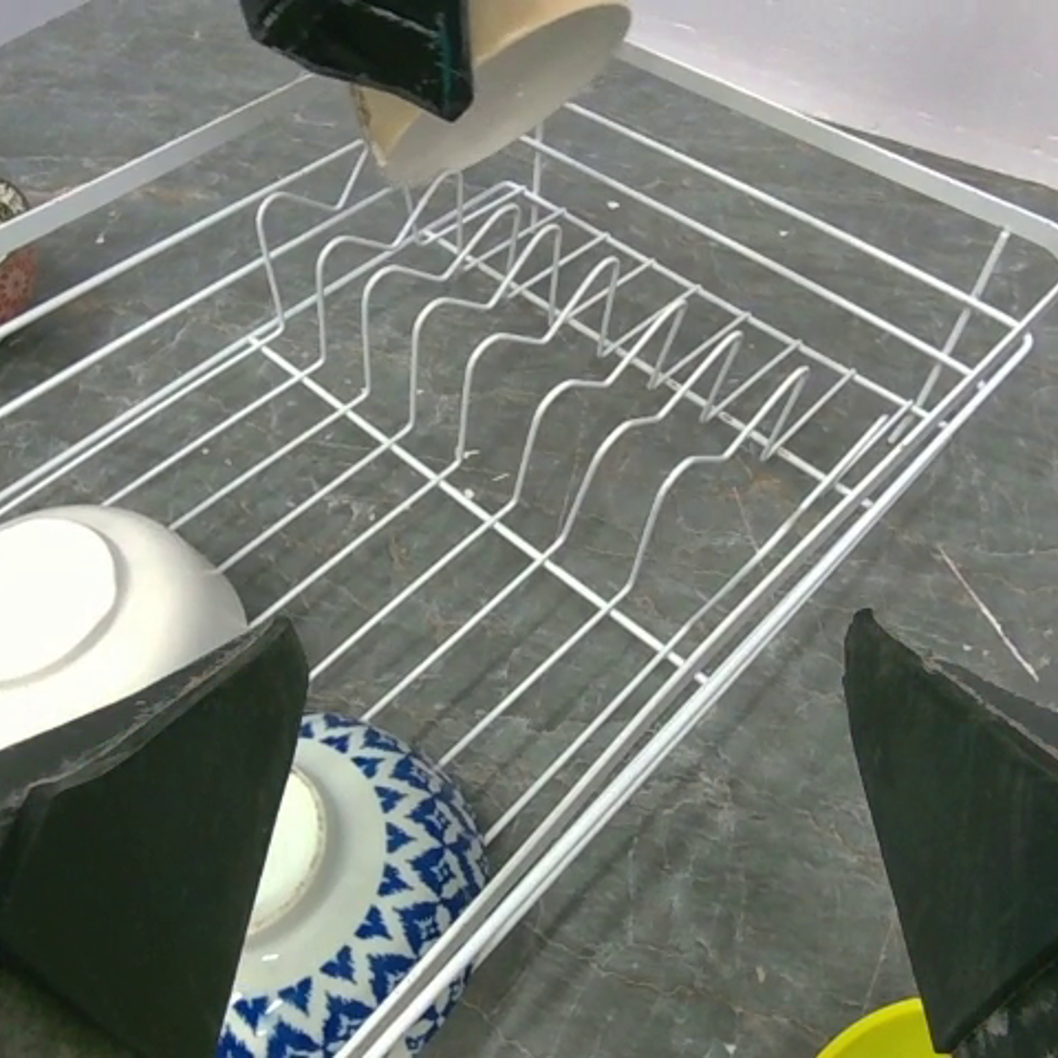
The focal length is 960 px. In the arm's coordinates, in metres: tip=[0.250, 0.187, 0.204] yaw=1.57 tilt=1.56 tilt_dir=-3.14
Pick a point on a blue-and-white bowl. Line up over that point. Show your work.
Blue-and-white bowl: at (375, 871)
Spot straight below the gripper: (576, 967)
Error right in the image: about -0.052 m
Error up in the image: about 0.005 m
Image right, in the arm's axes = (cos(yaw), sin(yaw)) = (cos(1.57), sin(1.57)) = (0.001, 1.000)
Image up, in the arm's axes = (-sin(yaw), cos(yaw)) = (-1.000, 0.001)
Move = error right * image right + error up * image up = -0.052 * (0.001, 1.000) + 0.005 * (-1.000, 0.001) = (-0.005, -0.052) m
Target = tip + move = (0.250, 0.187) + (-0.005, -0.052) = (0.245, 0.135) m
Distance to move = sqrt((-0.005)^2 + (-0.052)^2) = 0.052 m
Lined up before the move (within 0.02 m)? 0.052 >= 0.02, so no
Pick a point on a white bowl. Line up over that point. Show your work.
White bowl: at (76, 605)
Spot straight below the gripper: (576, 967)
Error right in the image: about -0.153 m
Error up in the image: about 0.083 m
Image right, in the arm's axes = (cos(yaw), sin(yaw)) = (cos(1.57), sin(1.57)) = (0.001, 1.000)
Image up, in the arm's axes = (-sin(yaw), cos(yaw)) = (-1.000, 0.001)
Move = error right * image right + error up * image up = -0.153 * (0.001, 1.000) + 0.083 * (-1.000, 0.001) = (-0.083, -0.153) m
Target = tip + move = (0.250, 0.187) + (-0.083, -0.153) = (0.167, 0.034) m
Distance to move = sqrt((-0.083)^2 + (-0.153)^2) = 0.174 m
Lined up before the move (within 0.02 m)? 0.174 >= 0.02, so no
